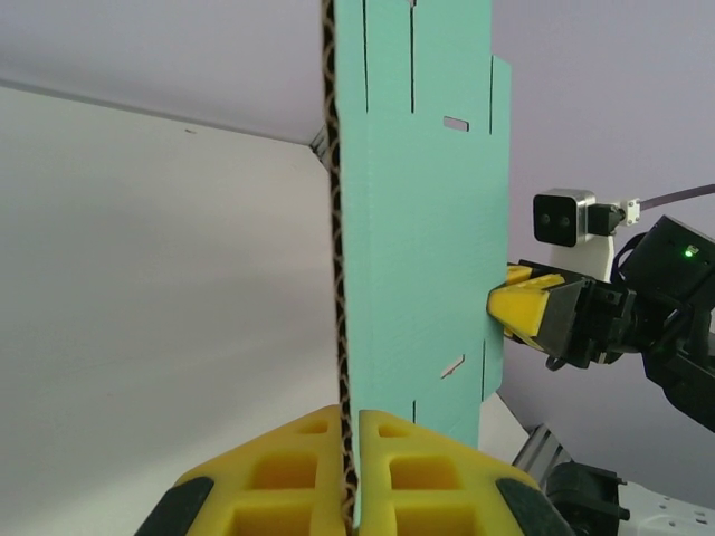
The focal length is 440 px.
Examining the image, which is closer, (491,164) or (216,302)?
(491,164)

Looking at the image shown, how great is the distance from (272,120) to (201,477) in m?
0.897

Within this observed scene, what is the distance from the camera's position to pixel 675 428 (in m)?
0.662

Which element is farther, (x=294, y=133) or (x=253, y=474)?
(x=294, y=133)

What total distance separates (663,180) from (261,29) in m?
0.665

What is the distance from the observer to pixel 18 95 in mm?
502

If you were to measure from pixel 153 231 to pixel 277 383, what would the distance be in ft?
0.725

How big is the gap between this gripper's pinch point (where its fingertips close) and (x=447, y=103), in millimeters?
192

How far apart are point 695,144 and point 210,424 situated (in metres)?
0.711

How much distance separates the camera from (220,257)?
53.3cm

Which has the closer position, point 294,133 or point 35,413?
point 35,413

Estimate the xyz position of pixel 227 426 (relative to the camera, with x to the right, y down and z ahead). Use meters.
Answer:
(-0.115, 0.144, 0.397)

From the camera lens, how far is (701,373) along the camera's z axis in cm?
33.5

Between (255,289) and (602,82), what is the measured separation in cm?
60.1

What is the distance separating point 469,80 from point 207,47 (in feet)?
1.931

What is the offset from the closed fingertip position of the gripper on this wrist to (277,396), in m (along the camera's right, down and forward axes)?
(-0.080, 0.098, 0.358)

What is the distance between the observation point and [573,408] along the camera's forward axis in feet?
2.462

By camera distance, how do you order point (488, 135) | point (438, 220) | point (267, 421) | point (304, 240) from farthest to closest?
1. point (304, 240)
2. point (267, 421)
3. point (488, 135)
4. point (438, 220)

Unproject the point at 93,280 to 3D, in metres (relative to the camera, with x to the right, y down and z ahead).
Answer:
(-0.244, 0.012, 0.408)

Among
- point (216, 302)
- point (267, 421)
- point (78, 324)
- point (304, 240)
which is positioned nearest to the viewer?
point (78, 324)

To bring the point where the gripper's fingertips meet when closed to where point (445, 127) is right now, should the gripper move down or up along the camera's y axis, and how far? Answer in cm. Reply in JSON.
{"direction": "up", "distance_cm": 11.0}

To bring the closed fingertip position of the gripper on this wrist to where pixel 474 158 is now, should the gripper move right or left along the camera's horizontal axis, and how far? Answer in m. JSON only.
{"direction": "right", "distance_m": 0.071}

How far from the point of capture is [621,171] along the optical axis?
662 mm

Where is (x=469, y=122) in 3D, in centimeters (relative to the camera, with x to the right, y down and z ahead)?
(6.8, -8.5, 25.4)

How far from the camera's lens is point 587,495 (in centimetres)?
43.1

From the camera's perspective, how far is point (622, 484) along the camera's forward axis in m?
0.441

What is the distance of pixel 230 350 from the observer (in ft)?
1.487
